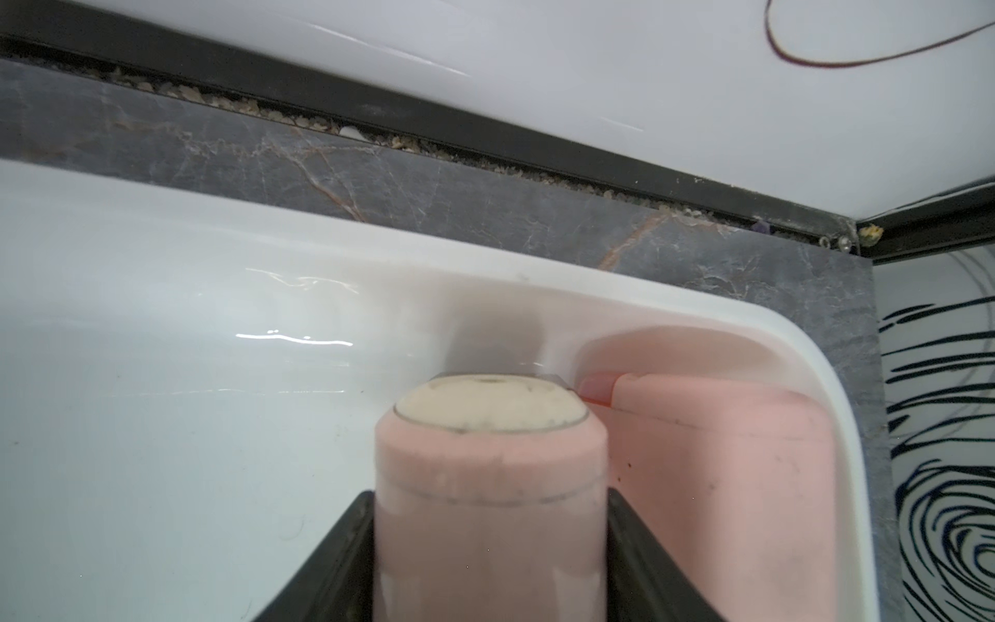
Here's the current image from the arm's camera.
How far would my fingertips travel in a straight line to get to the pink sharpener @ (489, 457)? Answer: 0.039 meters.
where's the white box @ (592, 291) from the tool tip, lateral vertical and depth Answer: 0.030 meters right, 0.047 meters up, 0.031 meters forward.
